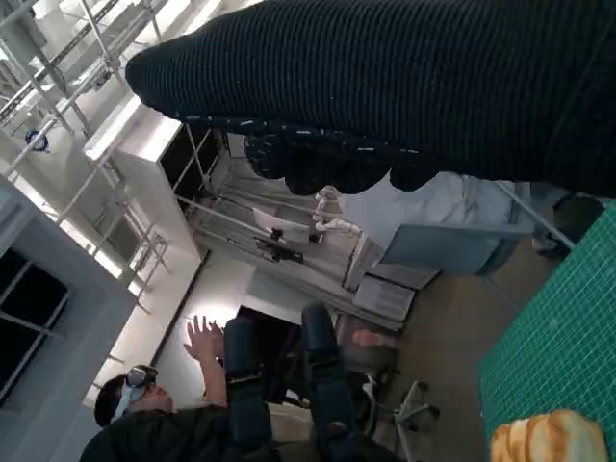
The real-world distance between the point at column 126, row 38 and the point at column 47, row 409 is approximately 9.2 feet.
The vector from the point at column 465, row 434 to the point at column 36, row 109 has a length of 10.3 feet.
Of the point at column 433, row 302 and the point at column 380, row 287, the one nearer the lens is the point at column 433, row 302.
From the point at column 433, row 302 to the point at column 79, row 172 it is 9.5 feet.
Between the point at column 465, row 434 and the point at column 126, row 38, the more distant from the lens is the point at column 126, row 38.
